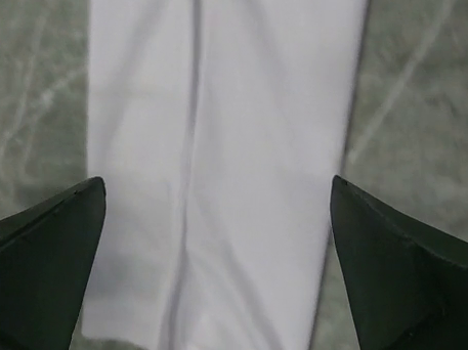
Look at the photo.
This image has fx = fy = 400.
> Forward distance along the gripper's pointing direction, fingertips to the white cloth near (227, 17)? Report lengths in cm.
It's 18.1 centimetres.
